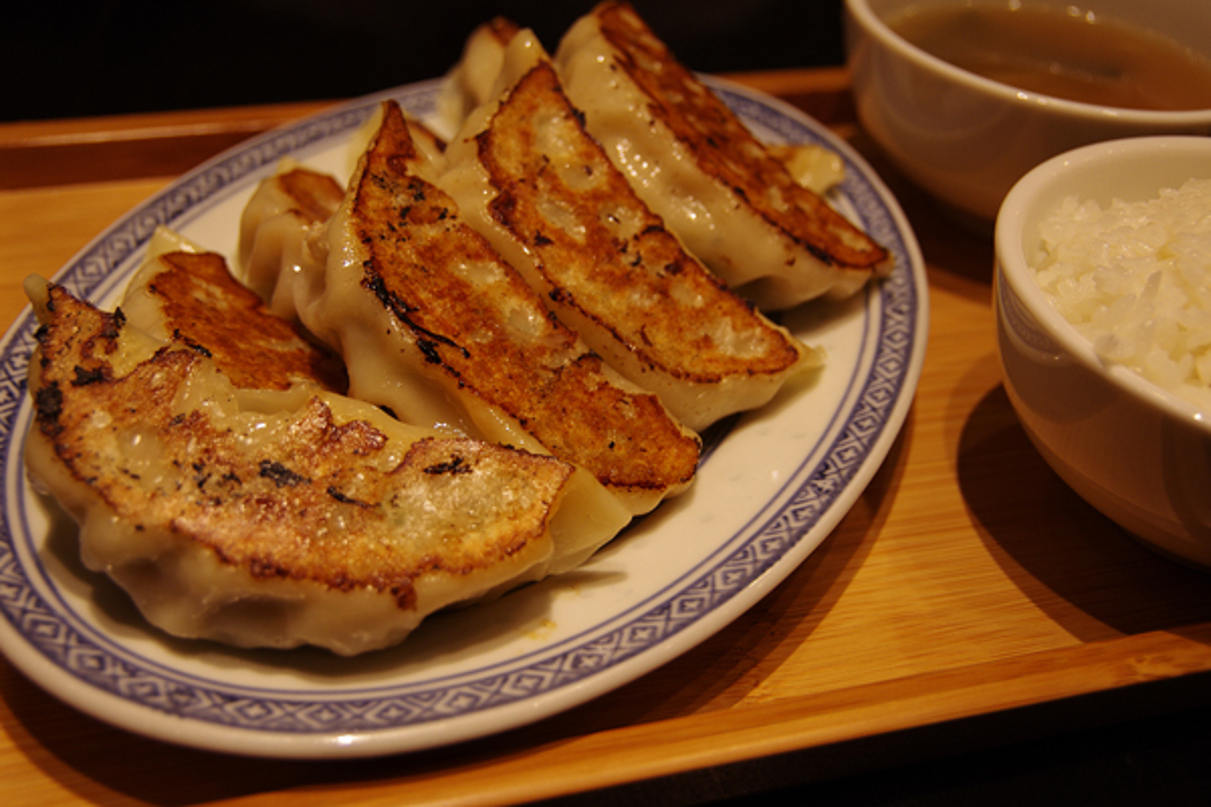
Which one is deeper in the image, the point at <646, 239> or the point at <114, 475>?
The point at <646, 239> is further.
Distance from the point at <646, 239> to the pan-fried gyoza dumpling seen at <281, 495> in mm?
Around 103mm.
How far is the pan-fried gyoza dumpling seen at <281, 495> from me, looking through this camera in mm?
About 202mm from the camera.
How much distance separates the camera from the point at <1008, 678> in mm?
Close to 215mm.
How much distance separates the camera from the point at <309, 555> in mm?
I'd estimate 197mm.
